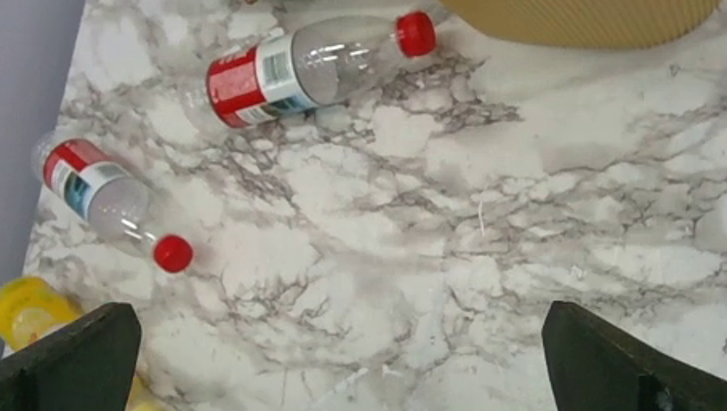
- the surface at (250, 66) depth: 22.1in
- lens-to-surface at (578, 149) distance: 18.6in
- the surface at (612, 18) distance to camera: 16.4in
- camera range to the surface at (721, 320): 16.1in
